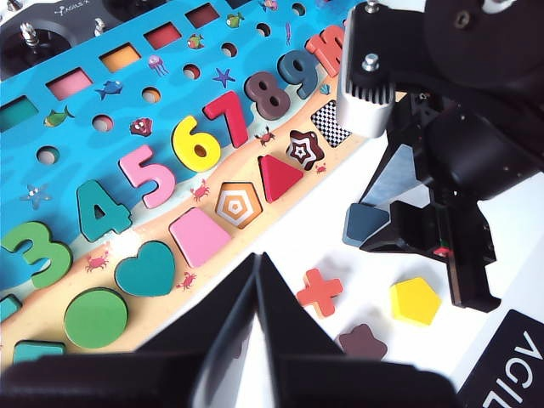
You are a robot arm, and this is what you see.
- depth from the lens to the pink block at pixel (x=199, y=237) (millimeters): 279
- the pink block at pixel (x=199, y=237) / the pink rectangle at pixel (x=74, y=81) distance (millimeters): 143
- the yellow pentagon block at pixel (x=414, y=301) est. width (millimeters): 41
